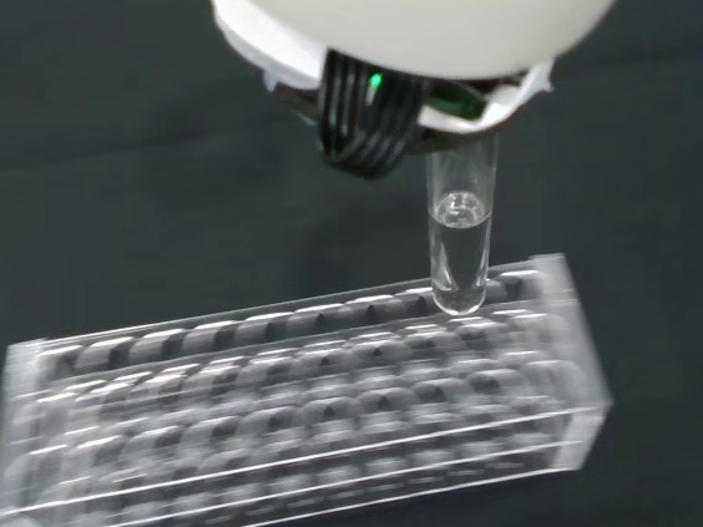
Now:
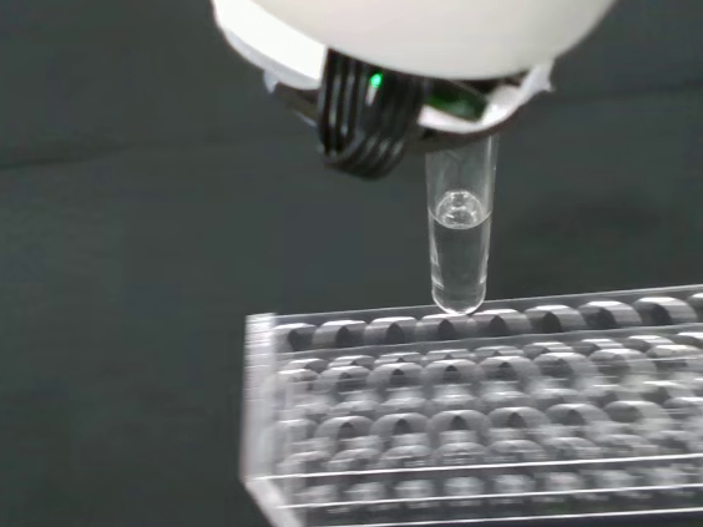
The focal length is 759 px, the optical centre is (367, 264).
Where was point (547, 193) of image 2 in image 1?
[369, 188]
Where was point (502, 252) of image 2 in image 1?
[326, 249]
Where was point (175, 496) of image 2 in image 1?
out of view
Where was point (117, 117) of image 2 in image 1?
out of view
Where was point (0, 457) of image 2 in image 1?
out of view
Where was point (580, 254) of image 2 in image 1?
[399, 245]
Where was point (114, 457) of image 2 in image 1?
out of view
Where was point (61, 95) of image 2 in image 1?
out of view
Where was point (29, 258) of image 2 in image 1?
out of view
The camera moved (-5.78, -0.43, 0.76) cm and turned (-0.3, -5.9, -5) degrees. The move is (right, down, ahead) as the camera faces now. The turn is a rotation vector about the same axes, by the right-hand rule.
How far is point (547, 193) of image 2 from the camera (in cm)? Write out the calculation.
Same point in image 1: (369, 188)
Lens distortion: small
Without the rotation = (369, 188) rotated by (0.3, 5.9, 5) degrees = (454, 187)
Shift in x = 454 - 547 = -93 px
Pixels from centre = 454 - 367 = 87 px
Depth = (focal length * move right - pixels from centre * move ahead) / shift = (759 * (-5.78) - 87 * 0.76) / (-93) = (-4387.02 - 66.12) / (-93) = -4453.14 / (-93) = 47.9 cm
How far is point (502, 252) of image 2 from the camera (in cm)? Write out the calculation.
Same point in image 1: (326, 249)
Lens distortion: small
Without the rotation = (326, 249) rotated by (0.3, 5.9, 5) degrees = (406, 245)
Shift in x = 406 - 502 = -96 px
Pixels from centre = 406 - 367 = 39 px
Depth = (focal length * move right - pixels from centre * move ahead) / shift = (759 * (-5.78) - 39 * 0.76) / (-96) = (-4387.02 - 29.64) / (-96) = -4416.66 / (-96) = 46.0 cm
